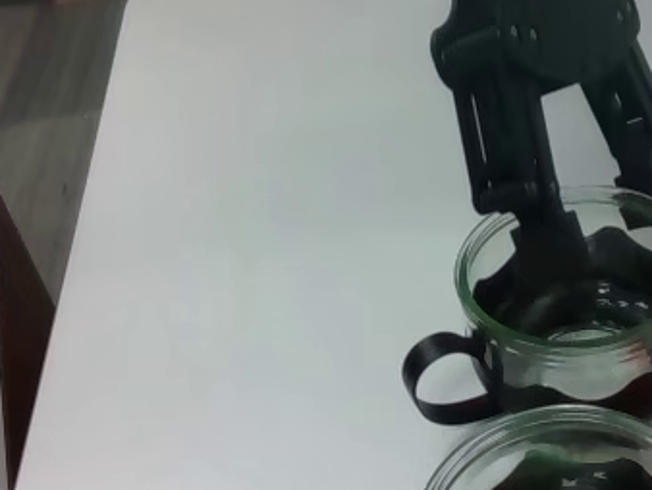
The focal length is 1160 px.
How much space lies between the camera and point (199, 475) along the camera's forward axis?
386 millimetres

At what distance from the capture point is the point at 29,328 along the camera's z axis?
0.904 meters

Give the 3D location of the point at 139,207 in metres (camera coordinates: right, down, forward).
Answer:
(-0.079, -0.016, 0.511)

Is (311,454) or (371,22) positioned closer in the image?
(311,454)

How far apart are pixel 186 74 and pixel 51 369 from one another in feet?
0.650

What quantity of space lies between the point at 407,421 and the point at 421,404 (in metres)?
0.012

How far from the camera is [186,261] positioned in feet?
1.559

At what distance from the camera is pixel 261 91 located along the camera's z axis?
1.842 feet

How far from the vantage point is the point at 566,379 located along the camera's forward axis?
1.111 feet

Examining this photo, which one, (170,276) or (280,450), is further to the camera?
(170,276)

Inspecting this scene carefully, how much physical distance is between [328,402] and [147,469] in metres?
0.063

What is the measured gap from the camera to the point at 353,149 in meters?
0.508

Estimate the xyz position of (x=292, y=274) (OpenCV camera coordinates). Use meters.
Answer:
(-0.013, 0.012, 0.453)

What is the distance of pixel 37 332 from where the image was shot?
36.41 inches

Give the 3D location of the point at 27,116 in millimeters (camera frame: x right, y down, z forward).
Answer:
(-510, -220, 2096)

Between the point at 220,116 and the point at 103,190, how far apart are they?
6.5 cm

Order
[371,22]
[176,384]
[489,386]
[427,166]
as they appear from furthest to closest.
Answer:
1. [371,22]
2. [427,166]
3. [176,384]
4. [489,386]

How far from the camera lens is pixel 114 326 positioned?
45.4 centimetres

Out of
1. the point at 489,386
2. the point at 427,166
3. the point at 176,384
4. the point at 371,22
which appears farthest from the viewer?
the point at 371,22

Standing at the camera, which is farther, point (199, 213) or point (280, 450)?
point (199, 213)

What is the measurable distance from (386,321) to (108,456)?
10.6 centimetres

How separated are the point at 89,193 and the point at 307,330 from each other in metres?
0.148

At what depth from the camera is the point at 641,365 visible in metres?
0.336
